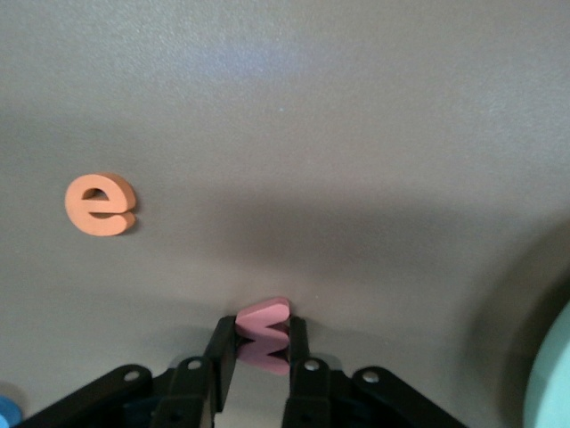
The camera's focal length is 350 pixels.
**Question:** Along the viewing direction, how far away is the point at (x=465, y=61)?
**Answer:** 13.4 centimeters

**Question:** Need depth of the point at (x=516, y=251) from the camera.
**Answer:** 15.1 centimeters

**Question:** From where this photo was taken, how far away is the point at (x=60, y=379)?
**Answer:** 16.4 centimeters

**Question:** What is the Euclidean distance between the point at (x=310, y=241) and the point at (x=140, y=147)?
**Answer:** 8.1 centimeters

**Question:** depth from camera for the point at (x=140, y=147)
**Answer:** 14.1 centimeters

